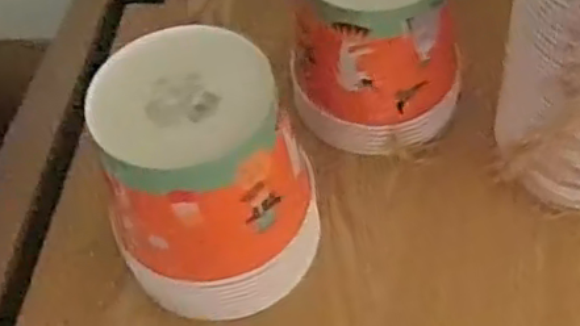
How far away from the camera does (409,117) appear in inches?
28.99

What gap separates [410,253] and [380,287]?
40 mm

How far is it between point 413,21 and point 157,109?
22.7cm

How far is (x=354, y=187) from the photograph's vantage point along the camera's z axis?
730 mm

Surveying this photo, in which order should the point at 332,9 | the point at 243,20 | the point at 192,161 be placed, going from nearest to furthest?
the point at 192,161, the point at 332,9, the point at 243,20

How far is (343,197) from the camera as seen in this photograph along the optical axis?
726 mm

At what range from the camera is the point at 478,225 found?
69.9cm

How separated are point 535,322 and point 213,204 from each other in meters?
0.282

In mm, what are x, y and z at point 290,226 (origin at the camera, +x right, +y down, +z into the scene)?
(1, 49, 631)

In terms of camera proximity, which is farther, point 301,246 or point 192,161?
point 301,246

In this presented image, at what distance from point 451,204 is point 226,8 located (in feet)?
1.140

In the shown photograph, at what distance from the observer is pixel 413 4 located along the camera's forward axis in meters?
0.651

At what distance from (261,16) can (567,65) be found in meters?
0.398

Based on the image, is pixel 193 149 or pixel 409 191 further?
pixel 409 191

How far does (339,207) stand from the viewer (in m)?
0.721

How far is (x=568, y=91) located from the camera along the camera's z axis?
0.578 meters

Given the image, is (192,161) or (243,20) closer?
(192,161)

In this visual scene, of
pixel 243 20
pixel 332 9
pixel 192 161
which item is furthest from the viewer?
pixel 243 20

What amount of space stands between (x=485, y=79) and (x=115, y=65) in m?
0.396

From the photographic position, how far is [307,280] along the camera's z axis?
0.685 m

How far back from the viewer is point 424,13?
0.657 m

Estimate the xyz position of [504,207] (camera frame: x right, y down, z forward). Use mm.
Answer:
(192, 40, 712)

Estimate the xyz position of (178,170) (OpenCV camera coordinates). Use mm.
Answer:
(-73, 4, 548)
